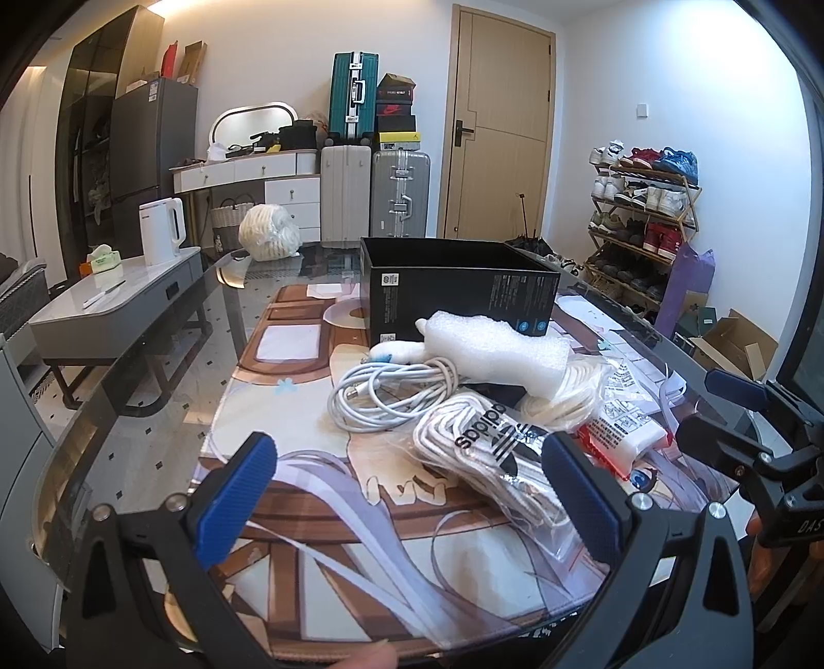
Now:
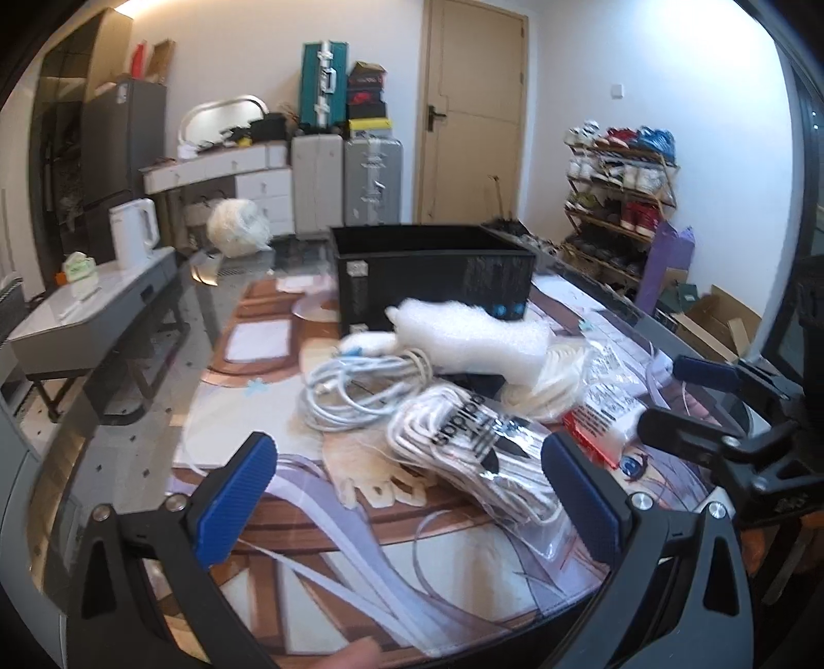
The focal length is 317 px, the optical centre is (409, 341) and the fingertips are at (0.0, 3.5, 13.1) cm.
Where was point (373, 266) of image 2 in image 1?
[404, 277]
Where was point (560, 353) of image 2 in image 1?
[578, 369]
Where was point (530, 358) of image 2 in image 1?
[550, 372]
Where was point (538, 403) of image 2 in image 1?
[556, 414]
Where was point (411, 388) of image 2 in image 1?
[437, 395]
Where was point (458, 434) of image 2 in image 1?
[480, 439]
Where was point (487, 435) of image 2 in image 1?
[507, 441]
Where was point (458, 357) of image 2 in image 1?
[483, 368]
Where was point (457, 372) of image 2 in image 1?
[481, 382]
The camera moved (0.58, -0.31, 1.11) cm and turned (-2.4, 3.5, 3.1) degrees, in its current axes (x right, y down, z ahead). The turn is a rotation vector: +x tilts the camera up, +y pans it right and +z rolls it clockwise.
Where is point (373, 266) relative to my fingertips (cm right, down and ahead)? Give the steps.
Same point in image 1: (404, 277)
Lens distortion: small
Corrected for the turn = (404, 277) rotated by (2.4, -3.5, -3.1) degrees = (381, 264)
Parallax in x = 381 - 373 = 8 px, too small to triangulate
Depth by eye ≈ 21.9 cm
Right of the camera ≈ -2.6 cm
Down from the camera ≈ -5.4 cm
From the fingertips = (right, down, depth) - fingertips = (-2.6, -5.4, 21.9) - (0.0, 3.5, 13.1) = (-2.6, -8.9, 8.8) cm
Between the fingers? no
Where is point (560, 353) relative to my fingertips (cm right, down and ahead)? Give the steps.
Same point in image 1: (578, 369)
Lens distortion: too large to triangulate
Depth by eye ≈ 18.7 cm
Right of the camera ≈ 9.7 cm
Down from the camera ≈ 0.7 cm
From the fingertips = (right, down, depth) - fingertips = (9.7, 0.7, 18.7) - (0.0, 3.5, 13.1) = (9.7, -2.8, 5.6) cm
Between the fingers? no
